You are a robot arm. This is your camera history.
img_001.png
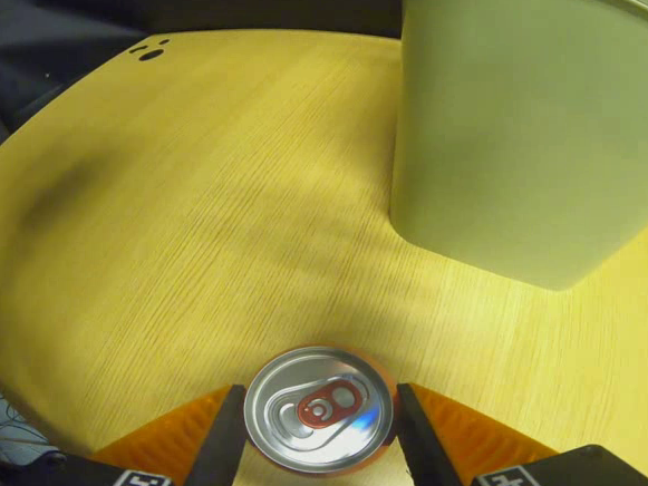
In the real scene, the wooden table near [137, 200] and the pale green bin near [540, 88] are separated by 34.8 centimeters, point to point.
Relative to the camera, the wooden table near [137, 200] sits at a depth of 32.3 centimeters.
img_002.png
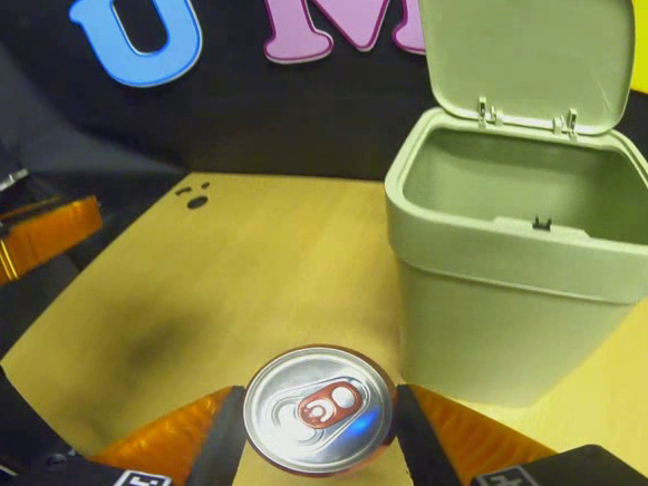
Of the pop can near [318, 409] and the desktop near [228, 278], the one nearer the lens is the pop can.
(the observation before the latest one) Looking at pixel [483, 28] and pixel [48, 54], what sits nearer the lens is pixel [483, 28].
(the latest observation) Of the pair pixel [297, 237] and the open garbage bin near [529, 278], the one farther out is pixel [297, 237].
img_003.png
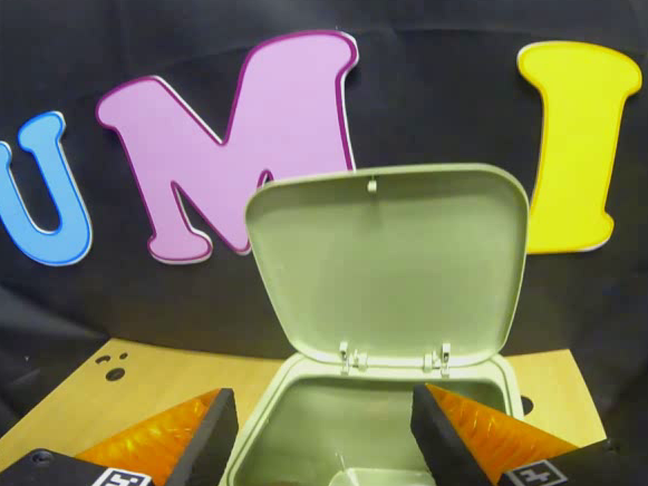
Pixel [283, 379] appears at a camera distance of 29.2 centimeters.
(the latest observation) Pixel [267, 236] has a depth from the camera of 25.1 centimeters.
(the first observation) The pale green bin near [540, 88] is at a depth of 12.4 centimeters.
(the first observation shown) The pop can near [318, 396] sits 12.7 centimeters from the camera.
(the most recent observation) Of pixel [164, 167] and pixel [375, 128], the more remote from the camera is pixel [164, 167].
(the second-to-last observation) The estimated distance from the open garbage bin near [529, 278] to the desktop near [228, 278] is 48.7 centimeters.
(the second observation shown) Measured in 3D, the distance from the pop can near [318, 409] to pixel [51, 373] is 59.6 centimeters.
